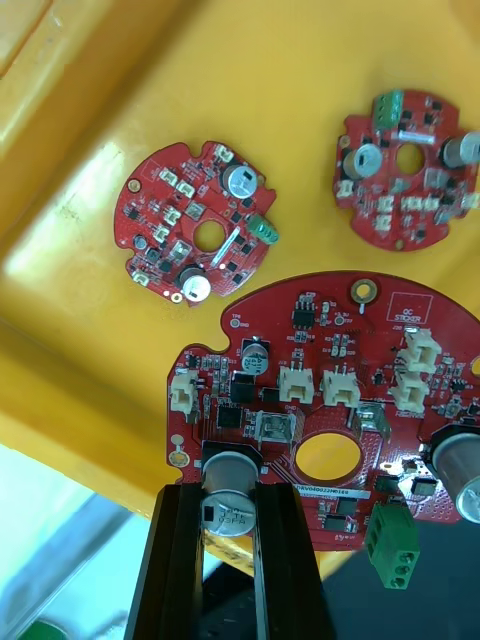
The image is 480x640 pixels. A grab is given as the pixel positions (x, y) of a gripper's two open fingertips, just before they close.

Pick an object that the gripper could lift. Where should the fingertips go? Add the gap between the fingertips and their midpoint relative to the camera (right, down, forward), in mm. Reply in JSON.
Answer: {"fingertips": [[108, 178], [212, 295]], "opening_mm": 88, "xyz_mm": [-38, -40, 227]}

